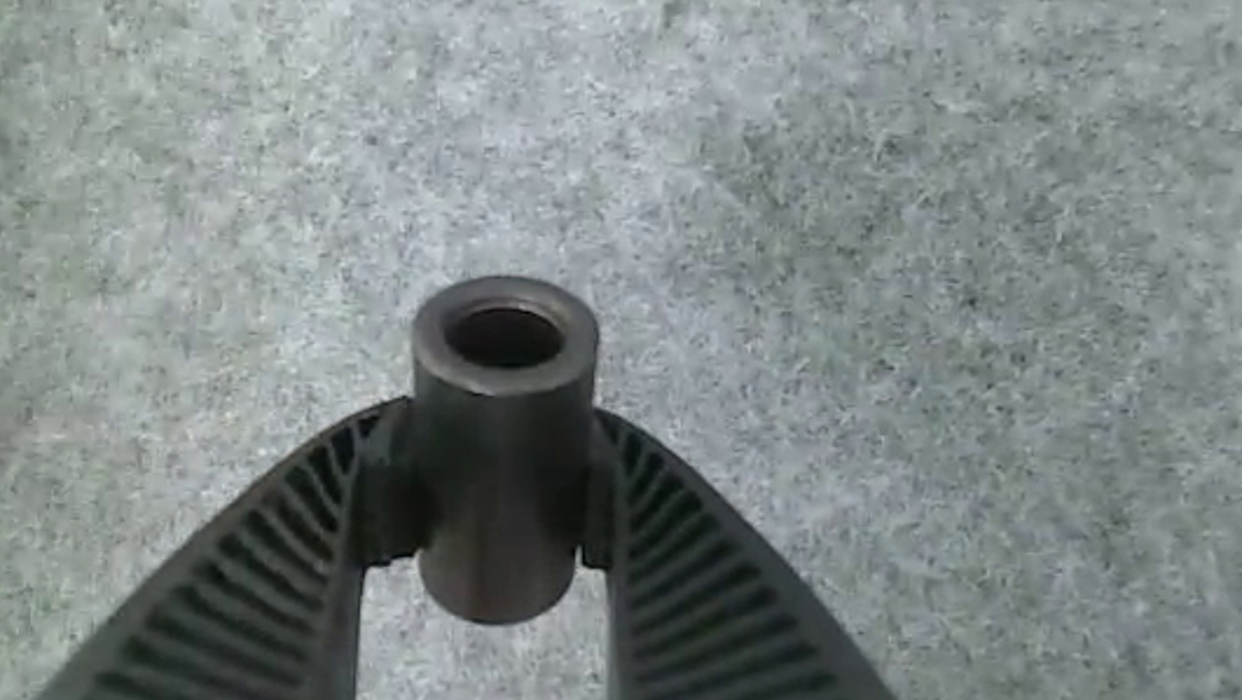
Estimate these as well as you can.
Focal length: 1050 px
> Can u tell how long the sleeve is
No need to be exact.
42 mm
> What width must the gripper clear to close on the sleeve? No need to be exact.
20 mm
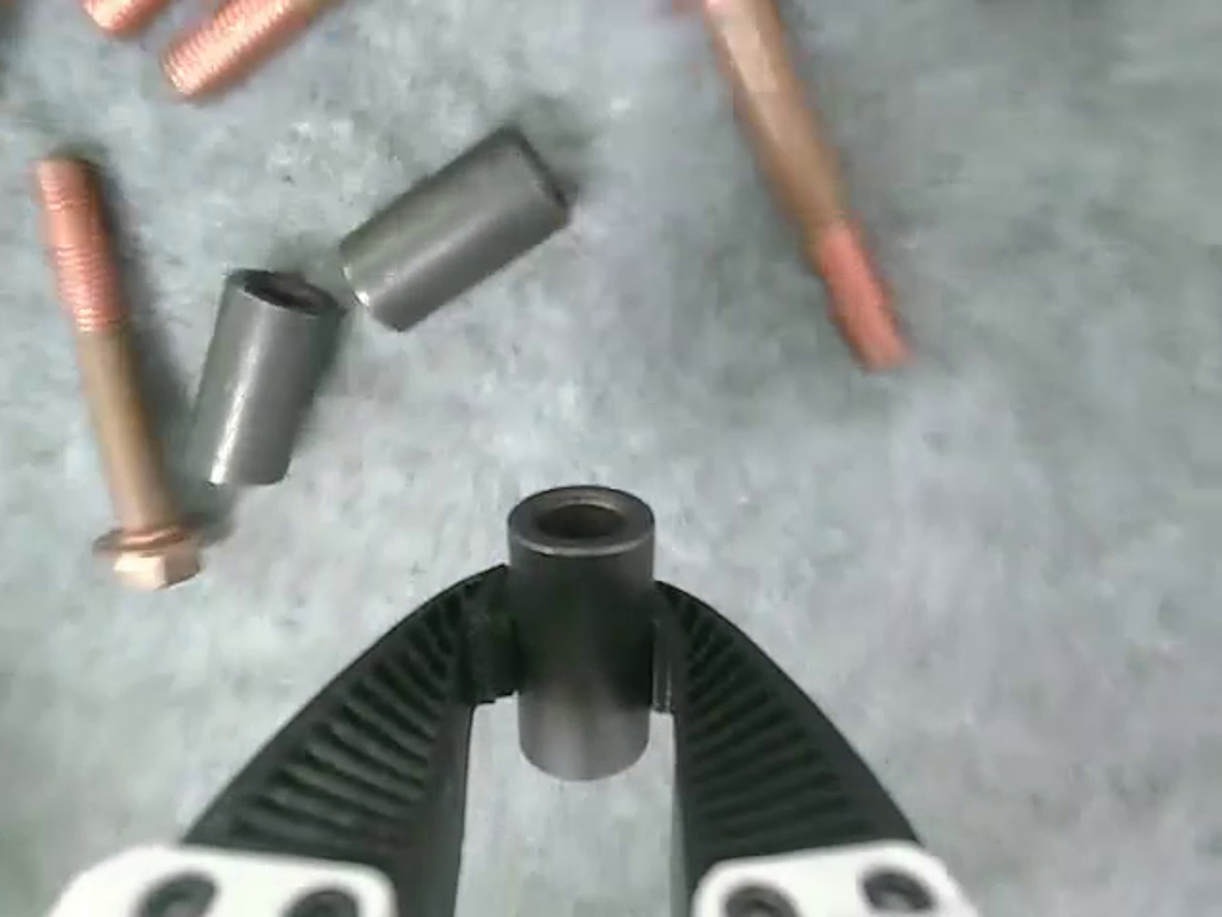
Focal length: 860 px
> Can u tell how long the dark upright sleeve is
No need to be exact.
43 mm
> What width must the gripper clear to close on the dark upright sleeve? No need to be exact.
19 mm
